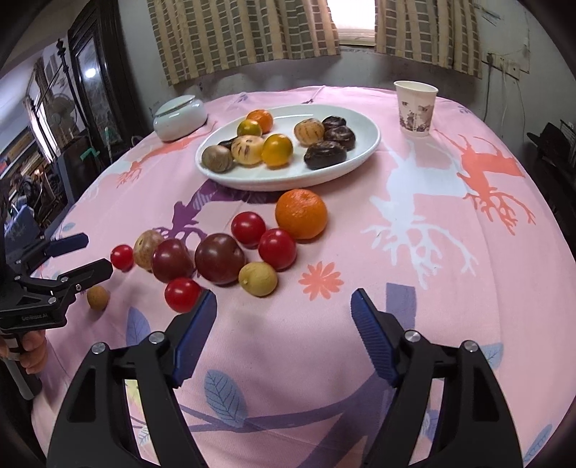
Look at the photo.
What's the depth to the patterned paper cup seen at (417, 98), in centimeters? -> about 23.2 cm
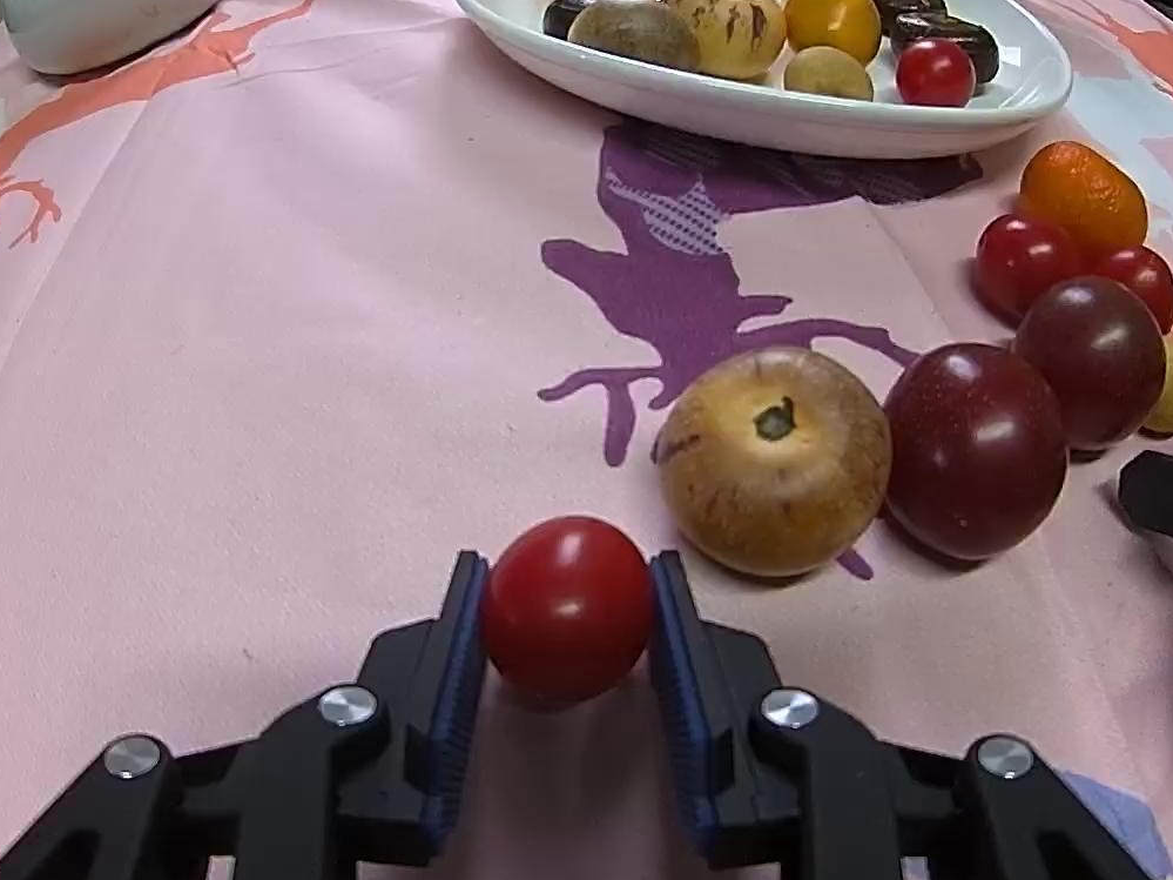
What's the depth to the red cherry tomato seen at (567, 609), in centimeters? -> about 10.1 cm
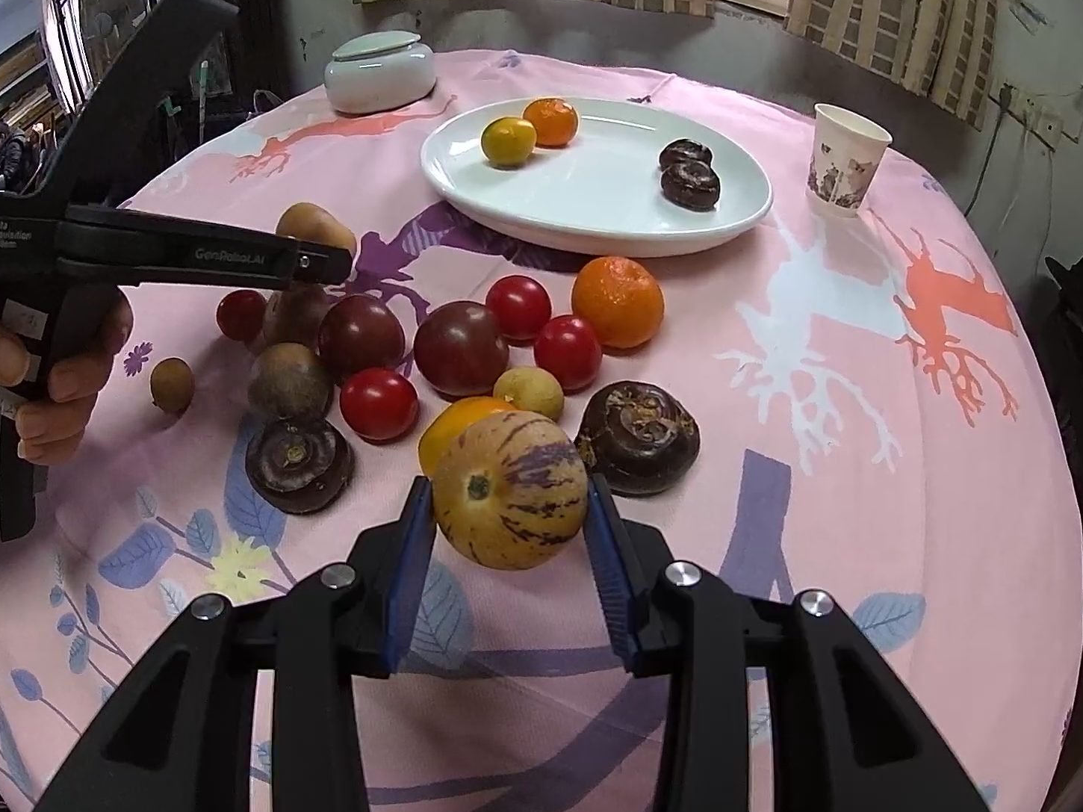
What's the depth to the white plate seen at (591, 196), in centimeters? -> about 30.0 cm
